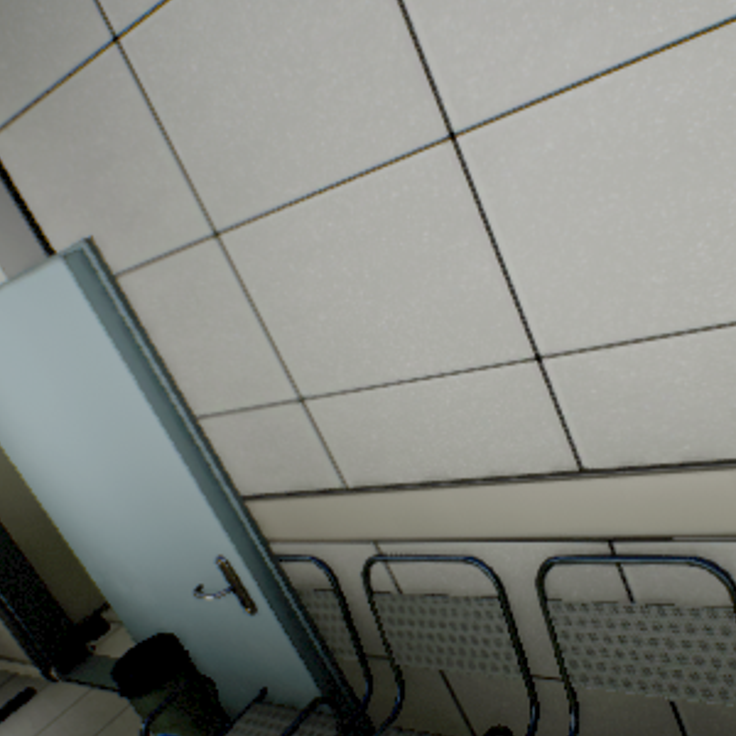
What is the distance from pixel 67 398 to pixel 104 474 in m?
0.30

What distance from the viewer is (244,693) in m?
3.06

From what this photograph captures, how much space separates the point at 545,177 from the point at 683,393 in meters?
0.50

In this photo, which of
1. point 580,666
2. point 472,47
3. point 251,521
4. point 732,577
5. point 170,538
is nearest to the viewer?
point 472,47

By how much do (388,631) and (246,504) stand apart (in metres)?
0.63

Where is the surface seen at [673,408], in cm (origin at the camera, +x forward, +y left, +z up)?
(152, -63, -8)

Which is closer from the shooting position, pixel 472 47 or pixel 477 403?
pixel 472 47

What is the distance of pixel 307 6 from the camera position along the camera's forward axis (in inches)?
66.0

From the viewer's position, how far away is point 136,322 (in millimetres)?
2309

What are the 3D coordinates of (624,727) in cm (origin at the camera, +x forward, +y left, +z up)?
(205, -72, -102)

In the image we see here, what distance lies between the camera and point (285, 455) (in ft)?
8.04

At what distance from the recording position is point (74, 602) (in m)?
5.17

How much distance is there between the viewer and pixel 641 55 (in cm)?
128

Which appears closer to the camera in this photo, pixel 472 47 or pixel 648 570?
pixel 472 47

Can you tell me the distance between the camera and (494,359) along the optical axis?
5.80ft

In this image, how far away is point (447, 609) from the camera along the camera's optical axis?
2175 mm

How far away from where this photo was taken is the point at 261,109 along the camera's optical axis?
74.1 inches

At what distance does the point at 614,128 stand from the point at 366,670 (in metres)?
1.87

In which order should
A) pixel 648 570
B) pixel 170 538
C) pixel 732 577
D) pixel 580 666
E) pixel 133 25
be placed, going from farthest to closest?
1. pixel 170 538
2. pixel 133 25
3. pixel 580 666
4. pixel 648 570
5. pixel 732 577

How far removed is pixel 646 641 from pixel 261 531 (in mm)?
1217

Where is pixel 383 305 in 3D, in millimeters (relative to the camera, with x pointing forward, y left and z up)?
(1911, -52, 142)

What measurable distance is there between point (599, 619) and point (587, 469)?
0.41 m
